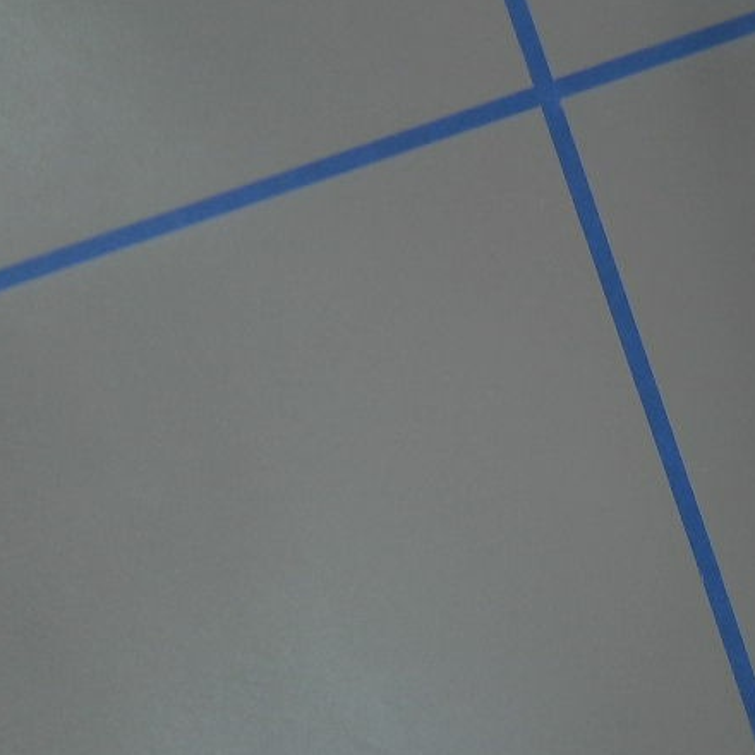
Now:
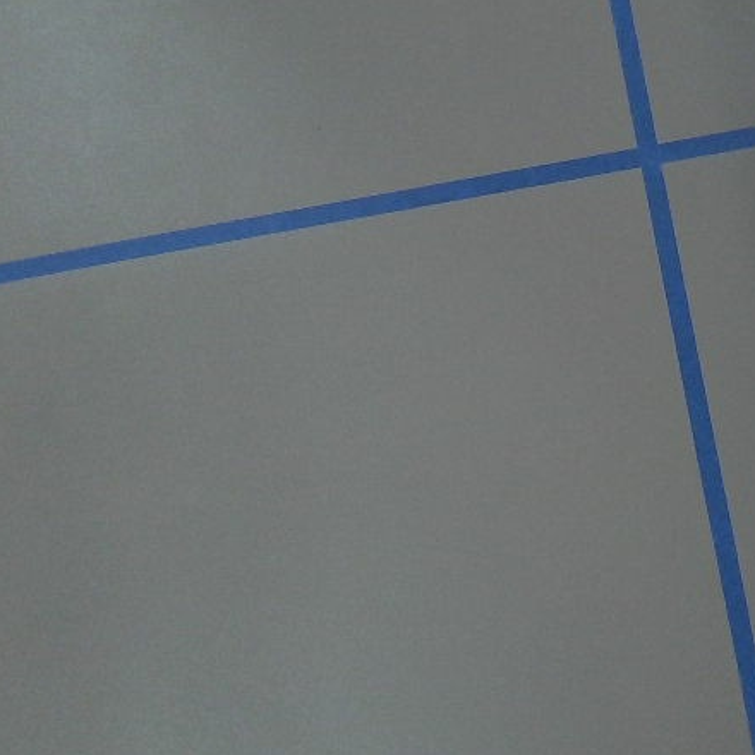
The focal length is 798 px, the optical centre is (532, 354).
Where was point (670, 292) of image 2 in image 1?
[586, 229]
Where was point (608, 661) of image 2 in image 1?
[576, 588]
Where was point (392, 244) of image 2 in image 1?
[302, 221]
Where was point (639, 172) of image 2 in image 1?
[539, 111]
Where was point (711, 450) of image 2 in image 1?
[646, 378]
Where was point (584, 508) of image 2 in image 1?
[533, 452]
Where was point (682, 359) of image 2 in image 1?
[607, 294]
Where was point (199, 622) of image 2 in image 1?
[184, 614]
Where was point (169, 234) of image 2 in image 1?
[74, 244]
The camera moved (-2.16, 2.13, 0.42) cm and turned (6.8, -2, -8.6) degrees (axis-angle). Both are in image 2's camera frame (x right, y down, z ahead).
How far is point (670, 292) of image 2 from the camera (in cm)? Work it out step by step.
In image 1: (586, 229)
Lens distortion: small
Corrected for the turn = (586, 229) rotated by (-6.8, 2, 8.6) degrees = (624, 336)
Shift in x = 624 - 670 = -46 px
Pixels from centre = 624 - 532 = 92 px
Depth = (focal length * move right - pixels from centre * move ahead) / shift = (798 * (-2.16) - 92 * 0.42) / (-46) = (-1723.68 - 38.64) / (-46) = -1762.32 / (-46) = 38.3 cm
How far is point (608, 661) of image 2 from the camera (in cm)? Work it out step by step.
In image 1: (576, 588)
Lens distortion: small
Corrected for the turn = (576, 588) rotated by (-6.8, 2, 8.6) degrees = (562, 702)
Shift in x = 562 - 608 = -46 px
Pixels from centre = 562 - 532 = 30 px
Depth = (focal length * move right - pixels from centre * move ahead) / shift = (798 * (-2.16) - 30 * 0.42) / (-46) = (-1723.68 - 12.6) / (-46) = -1736.28 / (-46) = 37.7 cm
